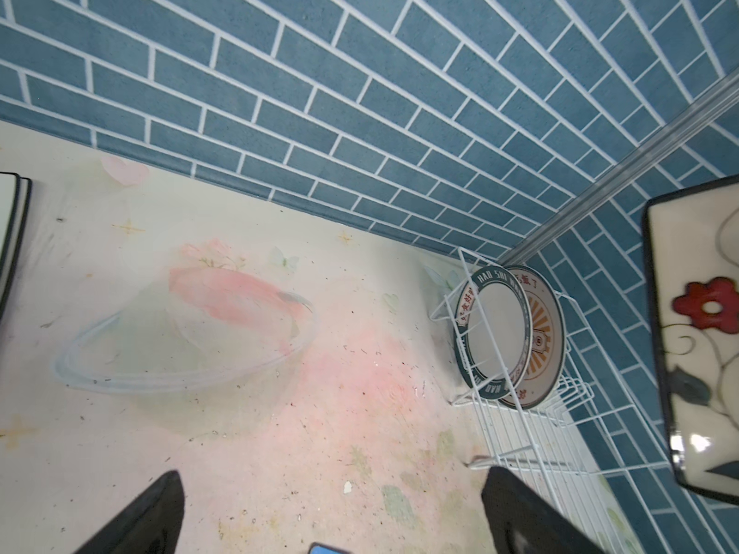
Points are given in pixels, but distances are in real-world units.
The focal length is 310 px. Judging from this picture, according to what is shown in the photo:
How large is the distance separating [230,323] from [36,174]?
263mm

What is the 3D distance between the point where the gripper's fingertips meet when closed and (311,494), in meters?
0.251

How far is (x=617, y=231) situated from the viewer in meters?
0.715

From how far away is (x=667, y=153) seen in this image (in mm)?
679

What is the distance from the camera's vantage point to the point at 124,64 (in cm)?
34.7

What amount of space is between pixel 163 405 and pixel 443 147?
0.535 metres

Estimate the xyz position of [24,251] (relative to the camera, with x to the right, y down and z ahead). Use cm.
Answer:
(-33.3, -2.5, 26.4)

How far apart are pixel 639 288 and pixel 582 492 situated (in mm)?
374

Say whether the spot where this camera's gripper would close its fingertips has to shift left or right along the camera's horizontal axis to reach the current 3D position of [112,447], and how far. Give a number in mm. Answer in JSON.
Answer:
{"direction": "left", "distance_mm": 199}

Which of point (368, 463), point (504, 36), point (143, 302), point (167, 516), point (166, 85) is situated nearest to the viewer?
point (167, 516)

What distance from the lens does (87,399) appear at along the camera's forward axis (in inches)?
9.01

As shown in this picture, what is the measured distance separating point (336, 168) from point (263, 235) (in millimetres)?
170

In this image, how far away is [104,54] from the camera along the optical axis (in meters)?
0.335

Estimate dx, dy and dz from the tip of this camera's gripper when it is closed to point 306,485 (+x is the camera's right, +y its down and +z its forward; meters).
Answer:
(-0.051, 0.138, 0.204)

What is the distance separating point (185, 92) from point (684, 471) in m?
0.613

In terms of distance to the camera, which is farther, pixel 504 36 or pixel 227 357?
pixel 504 36

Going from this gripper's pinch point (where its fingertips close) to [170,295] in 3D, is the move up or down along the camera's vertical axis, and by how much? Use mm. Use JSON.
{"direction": "up", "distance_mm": 39}

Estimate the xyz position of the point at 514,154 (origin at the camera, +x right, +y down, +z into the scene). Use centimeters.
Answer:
(25.8, -20.3, 62.0)

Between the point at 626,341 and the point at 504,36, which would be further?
the point at 626,341

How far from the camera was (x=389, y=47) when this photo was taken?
42.3 centimetres

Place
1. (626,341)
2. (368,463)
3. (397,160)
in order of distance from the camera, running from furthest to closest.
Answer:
1. (626,341)
2. (397,160)
3. (368,463)

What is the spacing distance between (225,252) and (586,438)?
0.775m

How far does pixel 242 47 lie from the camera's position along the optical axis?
37.2cm

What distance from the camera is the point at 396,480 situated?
35.3 centimetres

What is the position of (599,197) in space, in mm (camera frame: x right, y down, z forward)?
(482, -152, 742)

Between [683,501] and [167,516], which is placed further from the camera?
[683,501]

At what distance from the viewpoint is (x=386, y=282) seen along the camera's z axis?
1.831 feet
